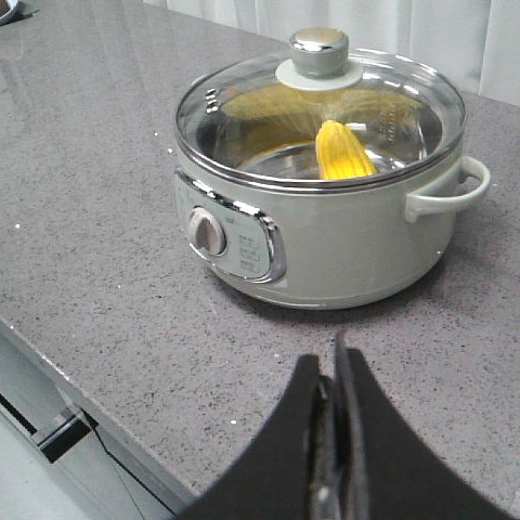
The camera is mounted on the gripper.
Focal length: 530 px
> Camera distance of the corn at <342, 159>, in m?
Looks like 0.463 m.
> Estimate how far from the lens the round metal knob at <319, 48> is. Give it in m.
Looks like 0.397 m.
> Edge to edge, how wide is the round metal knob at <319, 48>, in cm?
Approximately 4.3 cm.
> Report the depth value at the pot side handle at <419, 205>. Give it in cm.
Around 37.3 cm.
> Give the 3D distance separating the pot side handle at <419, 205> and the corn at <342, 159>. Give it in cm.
I'd say 11.3 cm.
